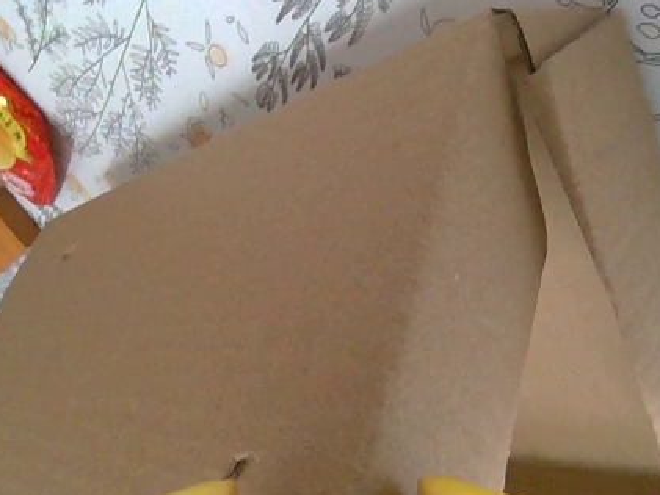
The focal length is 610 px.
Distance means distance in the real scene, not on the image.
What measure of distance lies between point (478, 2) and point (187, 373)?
0.132 meters

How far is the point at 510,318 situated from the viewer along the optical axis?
126 millimetres

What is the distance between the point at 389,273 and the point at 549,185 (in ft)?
0.165

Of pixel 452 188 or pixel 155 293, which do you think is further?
pixel 155 293

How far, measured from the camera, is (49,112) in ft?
1.121

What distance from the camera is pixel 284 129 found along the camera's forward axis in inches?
6.50

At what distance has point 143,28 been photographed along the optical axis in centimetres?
26.1

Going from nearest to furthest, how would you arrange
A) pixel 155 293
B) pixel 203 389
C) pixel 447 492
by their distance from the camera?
pixel 447 492 → pixel 203 389 → pixel 155 293

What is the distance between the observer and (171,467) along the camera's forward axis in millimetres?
117

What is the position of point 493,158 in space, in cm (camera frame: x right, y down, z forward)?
(3.4, -1.8, 12.7)

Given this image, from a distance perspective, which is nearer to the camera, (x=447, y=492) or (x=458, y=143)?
(x=447, y=492)

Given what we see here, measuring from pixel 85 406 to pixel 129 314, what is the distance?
2.6cm

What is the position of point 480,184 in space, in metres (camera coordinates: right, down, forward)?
(0.030, -0.013, 0.123)

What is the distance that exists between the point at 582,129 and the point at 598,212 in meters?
0.019

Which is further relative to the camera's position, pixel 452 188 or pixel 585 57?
pixel 585 57

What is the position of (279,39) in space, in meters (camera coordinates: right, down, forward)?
(-0.018, -0.075, 0.226)

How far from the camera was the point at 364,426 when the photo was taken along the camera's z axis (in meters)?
0.094

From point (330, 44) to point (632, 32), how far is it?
96mm

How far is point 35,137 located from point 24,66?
3.8 centimetres

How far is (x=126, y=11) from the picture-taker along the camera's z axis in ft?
0.856

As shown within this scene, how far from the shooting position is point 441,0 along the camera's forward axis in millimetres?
185

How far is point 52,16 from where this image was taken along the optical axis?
29.1 centimetres

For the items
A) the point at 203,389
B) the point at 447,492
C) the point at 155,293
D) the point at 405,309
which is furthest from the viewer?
the point at 155,293
